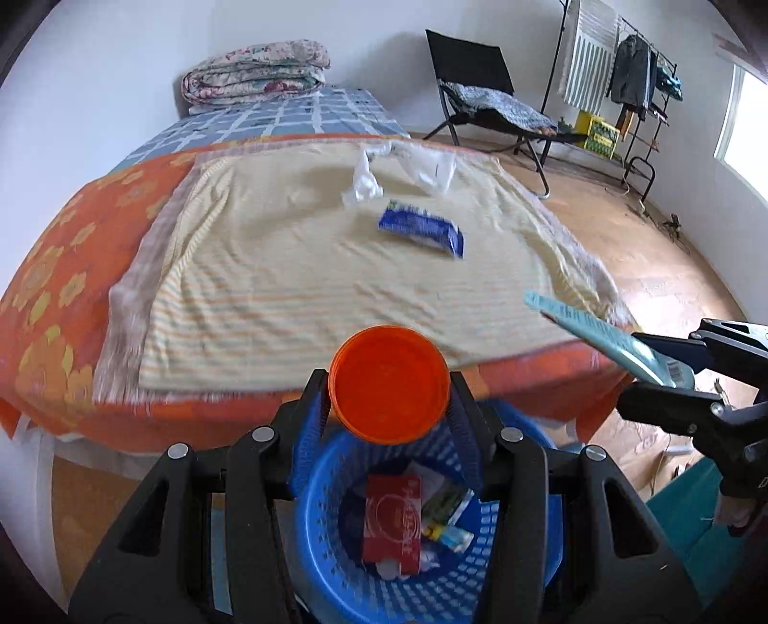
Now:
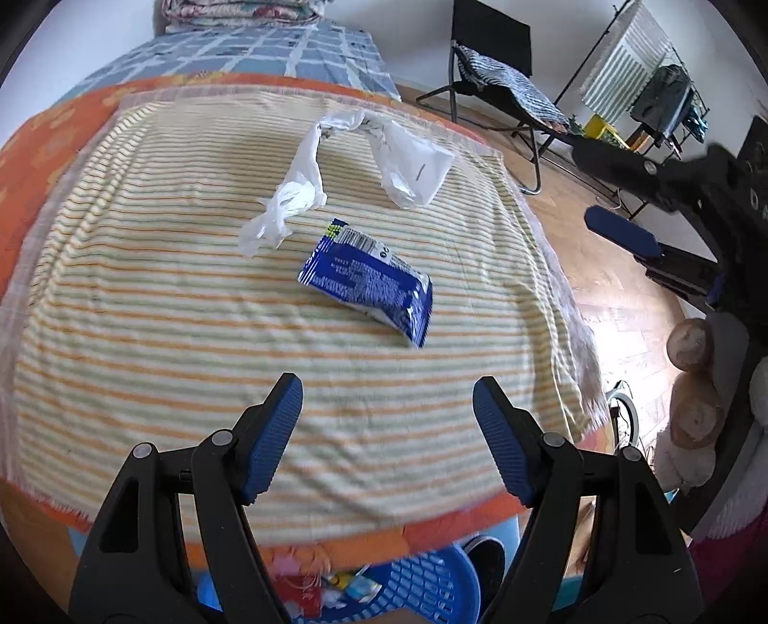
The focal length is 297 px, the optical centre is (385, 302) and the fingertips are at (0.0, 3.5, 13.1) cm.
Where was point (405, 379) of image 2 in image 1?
[455, 275]
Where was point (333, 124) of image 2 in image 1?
[373, 151]
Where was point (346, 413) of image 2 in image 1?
[422, 292]
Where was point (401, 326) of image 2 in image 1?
[445, 245]
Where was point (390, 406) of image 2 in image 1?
[449, 288]
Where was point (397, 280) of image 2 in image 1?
[437, 223]
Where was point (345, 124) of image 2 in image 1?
[380, 151]
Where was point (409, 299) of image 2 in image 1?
[446, 231]
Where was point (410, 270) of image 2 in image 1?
[444, 219]
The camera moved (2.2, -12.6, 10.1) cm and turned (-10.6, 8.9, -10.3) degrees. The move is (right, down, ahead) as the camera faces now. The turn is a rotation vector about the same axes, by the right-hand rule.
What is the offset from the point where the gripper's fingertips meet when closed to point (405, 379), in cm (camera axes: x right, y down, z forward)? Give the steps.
Same point in image 1: (455, 275)
Lens distortion: small
With the camera's turn undone = (455, 275) rotated by (10.6, -8.9, 10.3) degrees = (418, 229)
Disparity in y = 229 - 379 = -150 px
Pixels from centre = 229 - 302 = -73 px
Depth = (focal length × move down - pixels from centre × move ahead) / disparity = (297 × (-12.6) - (-73) × 10.1) / (-150) = (-3742.2 - (-737.3)) / (-150) = -3004.9 / (-150) = 20.0 cm
Right of the camera = (x - centre x) × depth / focal length = (405 - 385) × 20.0 / 297 = 1.3 cm
Down from the camera = (y - centre y) × depth / focal length = (379 - 302) × 20.0 / 297 = 5.2 cm
From the fingertips = (right, down, depth) - fingertips = (1.3, 5.2, 20.0) - (0.0, 3.5, 13.1) = (1.3, 1.7, 6.9) cm
Would closing now pinch that exact spot? no
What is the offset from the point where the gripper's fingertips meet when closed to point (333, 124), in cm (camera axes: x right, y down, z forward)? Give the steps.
Same point in image 1: (373, 151)
Lens distortion: noticeable, but triangulation still works here
With the camera's turn undone = (373, 151) rotated by (10.6, -8.9, 10.3) degrees = (358, 67)
Disparity in y = 67 - 124 = -57 px
Pixels from centre = 67 - 302 = -235 px
Depth = (focal length × move down - pixels from centre × move ahead) / disparity = (297 × (-12.6) - (-235) × 10.1) / (-57) = (-3742.2 - (-2373.5)) / (-57) = -1368.7 / (-57) = 24.0 cm
Right of the camera ≈ -4.8 cm
Down from the camera ≈ -16.8 cm
From the fingertips = (right, down, depth) - fingertips = (-4.8, -16.8, 24.0) - (0.0, 3.5, 13.1) = (-4.8, -20.3, 10.9) cm
Would closing now pinch that exact spot? no
